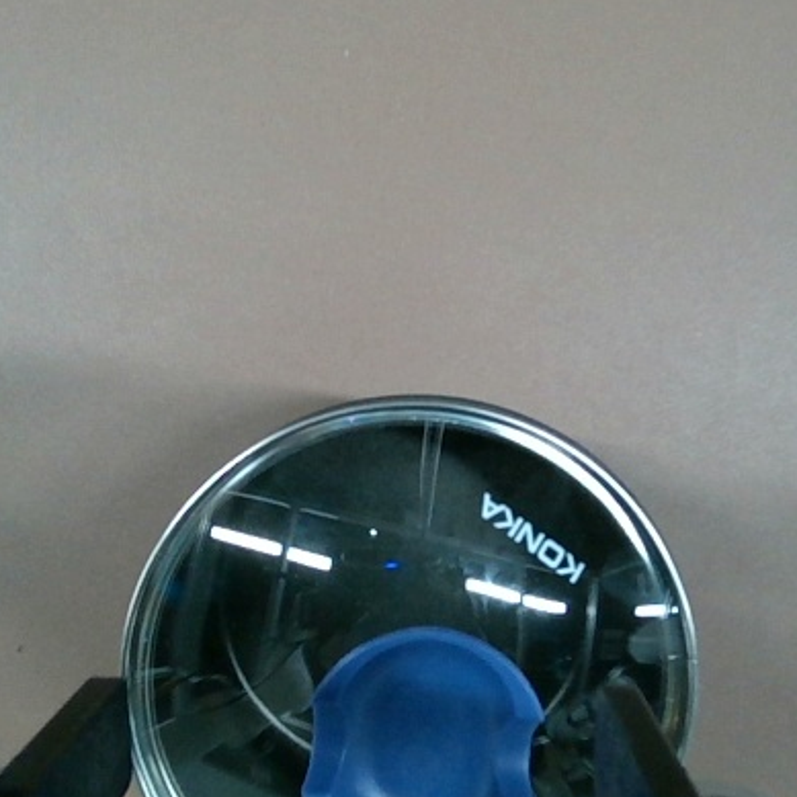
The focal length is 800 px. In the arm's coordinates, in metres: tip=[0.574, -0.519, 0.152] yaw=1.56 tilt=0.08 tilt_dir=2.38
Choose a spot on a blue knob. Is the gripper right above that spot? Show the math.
Blue knob: pixel (425, 754)
Spot straight below the gripper: (365, 693)
Error right in the picture ≈ 0.013 m
Error up in the picture ≈ -0.016 m
Picture right, in the arm's axes = (cos(yaw), sin(yaw)) = (cos(1.56), sin(1.56)) = (0.011, 1.000)
Picture up, in the arm's axes = (-sin(yaw), cos(yaw)) = (-1.000, 0.011)
Move = error right × picture right + error up × picture up = 0.013 × (0.011, 1.000) + (-0.016) × (-1.000, 0.011) = (0.016, 0.013) m
Goal = tip + move = (0.574, -0.519) + (0.016, 0.013) = (0.590, -0.506) m
Length of the move = √(0.016² + 0.013²) = 0.021 m
Lined up (within 0.02 m)? 0.021 ≥ 0.02, so no
